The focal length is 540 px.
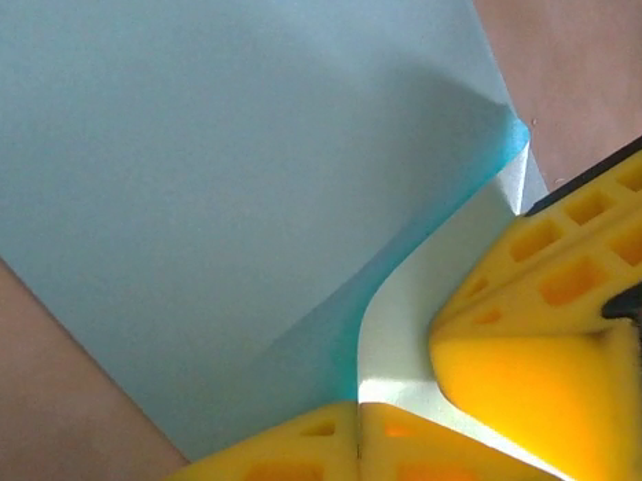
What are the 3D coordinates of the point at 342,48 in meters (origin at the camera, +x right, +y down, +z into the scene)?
(0.004, -0.034, 0.094)

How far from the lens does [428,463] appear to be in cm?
7.2

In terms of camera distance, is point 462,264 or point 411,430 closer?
point 411,430

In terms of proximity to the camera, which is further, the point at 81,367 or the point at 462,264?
the point at 462,264

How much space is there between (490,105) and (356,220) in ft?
0.15

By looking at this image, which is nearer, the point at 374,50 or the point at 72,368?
the point at 72,368

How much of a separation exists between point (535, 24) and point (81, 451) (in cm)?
12.8

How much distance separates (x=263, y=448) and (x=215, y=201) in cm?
3.6

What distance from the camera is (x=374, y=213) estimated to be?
0.10 metres

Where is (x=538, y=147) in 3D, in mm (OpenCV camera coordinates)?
(53, -23, 129)

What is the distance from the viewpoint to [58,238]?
0.07 meters

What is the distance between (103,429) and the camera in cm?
7.3

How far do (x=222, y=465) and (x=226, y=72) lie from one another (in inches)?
2.18

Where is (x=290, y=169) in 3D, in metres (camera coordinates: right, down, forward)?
(-0.005, -0.012, 0.089)

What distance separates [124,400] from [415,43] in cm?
8.1

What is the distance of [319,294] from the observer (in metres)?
0.09

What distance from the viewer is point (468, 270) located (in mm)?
114

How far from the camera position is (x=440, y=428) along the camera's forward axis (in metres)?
0.08

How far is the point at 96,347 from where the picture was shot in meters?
0.07

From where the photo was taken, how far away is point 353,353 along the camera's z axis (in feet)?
0.32
